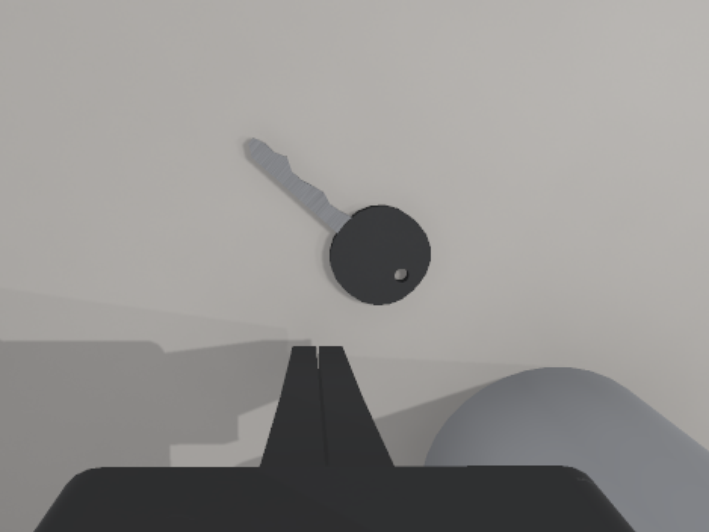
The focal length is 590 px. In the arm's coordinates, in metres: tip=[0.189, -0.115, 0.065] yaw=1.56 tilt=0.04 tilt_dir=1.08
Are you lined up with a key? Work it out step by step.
Key: at (360, 238)
Going straight down, the gripper lands at: (315, 355)
Error right in the image ≈ 0.012 m
Error up in the image ≈ 0.035 m
Image right, in the arm's axes = (cos(yaw), sin(yaw)) = (cos(1.56), sin(1.56)) = (0.011, 1.000)
Image up, in the arm's axes = (-sin(yaw), cos(yaw)) = (-1.000, 0.011)
Move = error right × image right + error up × image up = 0.012 × (0.011, 1.000) + 0.035 × (-1.000, 0.011) = (-0.035, 0.012) m
Goal = tip + move = (0.189, -0.115) + (-0.035, 0.012) = (0.154, -0.103) m
Length of the move = √((-0.035)² + 0.012²) = 0.037 m
Lined up (within 0.02 m)? 0.037 ≥ 0.02, so no
